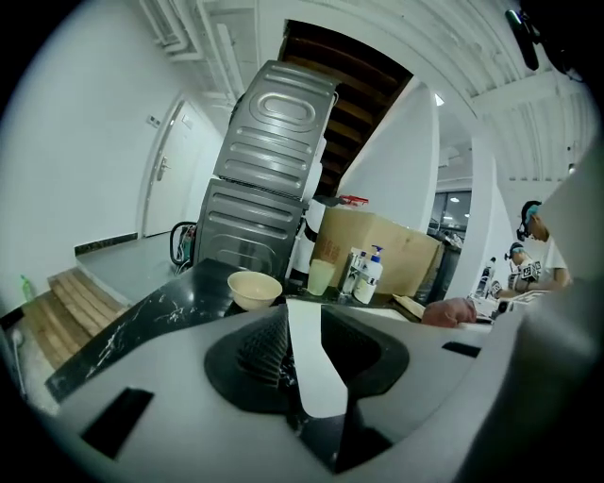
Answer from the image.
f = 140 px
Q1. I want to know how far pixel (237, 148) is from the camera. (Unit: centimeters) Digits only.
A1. 60.0

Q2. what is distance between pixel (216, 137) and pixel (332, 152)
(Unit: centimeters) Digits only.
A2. 236.7

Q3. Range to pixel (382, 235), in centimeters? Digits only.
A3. 53.4

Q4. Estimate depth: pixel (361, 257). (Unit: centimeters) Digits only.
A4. 46.9

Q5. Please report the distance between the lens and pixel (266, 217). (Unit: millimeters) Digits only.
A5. 694

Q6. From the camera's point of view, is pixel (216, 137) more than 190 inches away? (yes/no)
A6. no

